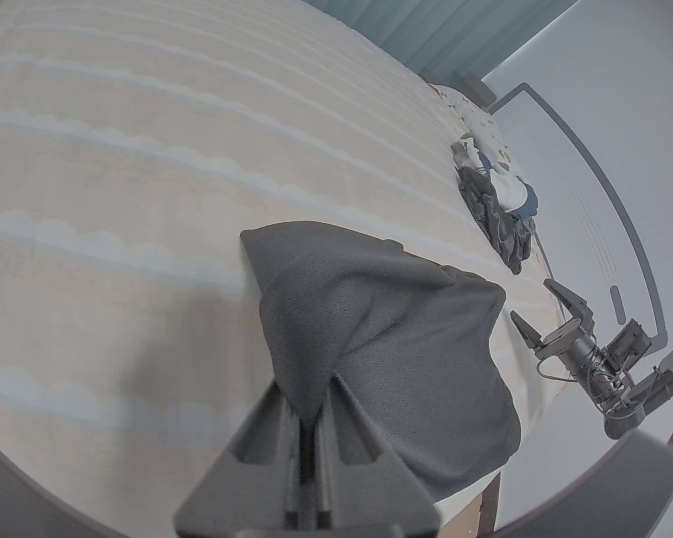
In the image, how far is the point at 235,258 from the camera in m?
0.13

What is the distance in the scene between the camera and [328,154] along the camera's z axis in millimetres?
223

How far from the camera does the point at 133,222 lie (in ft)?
0.33

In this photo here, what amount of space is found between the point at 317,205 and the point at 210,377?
0.14m

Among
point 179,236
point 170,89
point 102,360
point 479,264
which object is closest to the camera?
point 102,360

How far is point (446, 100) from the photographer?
0.97 meters

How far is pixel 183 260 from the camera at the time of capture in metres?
0.11

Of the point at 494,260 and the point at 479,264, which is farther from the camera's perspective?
the point at 494,260

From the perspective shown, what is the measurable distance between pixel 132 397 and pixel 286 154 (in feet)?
0.66

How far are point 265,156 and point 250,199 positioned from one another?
4.8 centimetres

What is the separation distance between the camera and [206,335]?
10.8 centimetres

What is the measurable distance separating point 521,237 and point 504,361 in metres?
0.29

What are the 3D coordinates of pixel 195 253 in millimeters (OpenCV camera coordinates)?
(-78, -8, 117)

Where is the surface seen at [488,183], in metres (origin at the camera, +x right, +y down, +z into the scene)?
(0.309, -0.163, 0.418)

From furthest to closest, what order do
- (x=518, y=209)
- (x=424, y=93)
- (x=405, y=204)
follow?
(x=424, y=93) > (x=518, y=209) > (x=405, y=204)

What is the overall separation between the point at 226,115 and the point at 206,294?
0.506 feet

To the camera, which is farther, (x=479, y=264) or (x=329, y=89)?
(x=479, y=264)

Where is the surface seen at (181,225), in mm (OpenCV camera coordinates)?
(-88, -24, 116)

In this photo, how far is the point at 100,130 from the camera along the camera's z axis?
9.4 centimetres

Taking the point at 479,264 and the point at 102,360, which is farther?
the point at 479,264

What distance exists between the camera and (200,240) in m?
0.12

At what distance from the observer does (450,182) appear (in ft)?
1.42

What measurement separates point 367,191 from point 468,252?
0.21 metres
